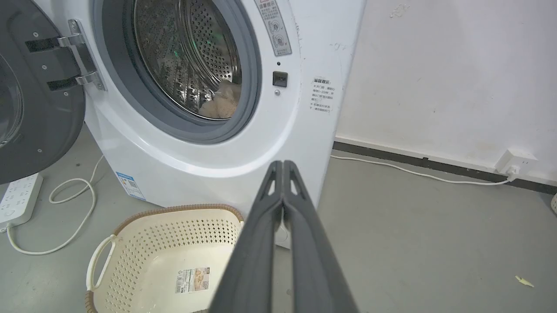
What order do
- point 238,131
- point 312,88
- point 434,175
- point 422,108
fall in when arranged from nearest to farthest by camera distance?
point 312,88 < point 238,131 < point 422,108 < point 434,175

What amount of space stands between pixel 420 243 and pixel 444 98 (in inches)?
19.22

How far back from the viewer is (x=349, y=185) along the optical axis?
81.0cm

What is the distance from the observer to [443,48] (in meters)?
0.63

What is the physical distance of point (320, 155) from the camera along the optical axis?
35.7 centimetres

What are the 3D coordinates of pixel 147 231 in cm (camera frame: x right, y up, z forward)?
(-32.6, -19.5, 53.2)

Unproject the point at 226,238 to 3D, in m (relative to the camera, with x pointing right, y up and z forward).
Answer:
(-0.138, -0.234, 0.588)

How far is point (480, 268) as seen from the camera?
1.857 feet

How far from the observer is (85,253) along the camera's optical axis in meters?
0.58

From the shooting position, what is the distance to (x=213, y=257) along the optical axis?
57.9 centimetres

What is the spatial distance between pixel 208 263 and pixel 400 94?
824 mm

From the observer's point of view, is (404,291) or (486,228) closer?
(404,291)

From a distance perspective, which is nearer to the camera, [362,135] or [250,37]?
[250,37]

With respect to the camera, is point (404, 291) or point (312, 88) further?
point (404, 291)

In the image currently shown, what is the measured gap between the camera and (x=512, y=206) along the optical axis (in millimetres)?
728

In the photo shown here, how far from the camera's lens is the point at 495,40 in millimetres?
580

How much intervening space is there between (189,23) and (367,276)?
0.82 m

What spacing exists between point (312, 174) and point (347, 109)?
21.61 inches

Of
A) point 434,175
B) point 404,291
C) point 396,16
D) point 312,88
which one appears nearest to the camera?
point 312,88

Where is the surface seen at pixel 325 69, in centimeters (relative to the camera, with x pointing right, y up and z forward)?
(6.4, 11.1, 27.6)

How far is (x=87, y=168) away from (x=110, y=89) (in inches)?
23.79

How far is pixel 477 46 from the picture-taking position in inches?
23.75

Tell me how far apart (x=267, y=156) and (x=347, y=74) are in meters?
0.20
